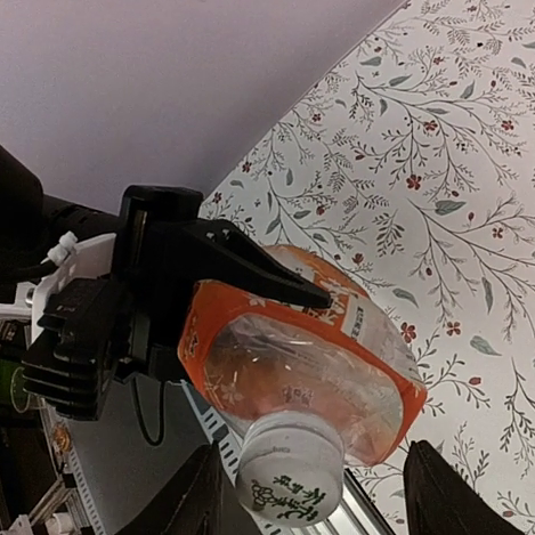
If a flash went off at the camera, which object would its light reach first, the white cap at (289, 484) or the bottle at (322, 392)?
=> the white cap
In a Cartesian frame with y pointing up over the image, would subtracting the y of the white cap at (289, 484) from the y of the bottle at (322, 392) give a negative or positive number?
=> positive
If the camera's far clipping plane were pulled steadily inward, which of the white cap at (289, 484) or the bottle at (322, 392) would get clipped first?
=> the bottle
